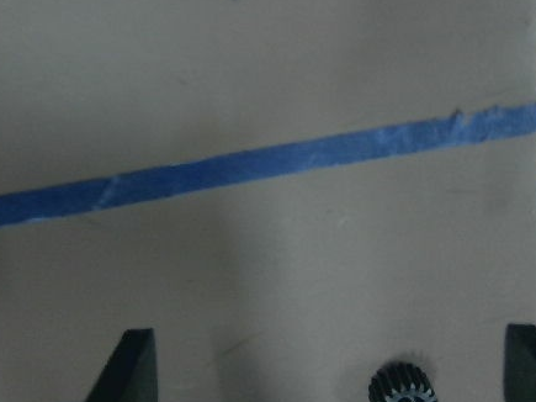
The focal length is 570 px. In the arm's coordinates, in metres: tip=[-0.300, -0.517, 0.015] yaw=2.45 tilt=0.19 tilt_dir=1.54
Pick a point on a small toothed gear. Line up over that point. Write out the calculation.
Small toothed gear: at (403, 397)
Going straight down, the gripper lands at: (310, 289)
Gap right in the picture ≈ 0.031 m
Gap up in the picture ≈ -0.042 m
Picture right, in the arm's axes = (cos(yaw), sin(yaw)) = (cos(2.45), sin(2.45)) = (-0.770, 0.638)
Picture up, in the arm's axes = (-sin(yaw), cos(yaw)) = (-0.638, -0.770)
Move = gap right × picture right + gap up × picture up = 0.031 × (-0.770, 0.638) + (-0.042) × (-0.638, -0.770) = (0.003, 0.052) m
New position = tip + move = (-0.300, -0.517) + (0.003, 0.052) = (-0.297, -0.465) m
Distance to move = √(0.003² + 0.052²) = 0.052 m
Lined up already (within 0.02 m)? 0.052 ≥ 0.02, so no
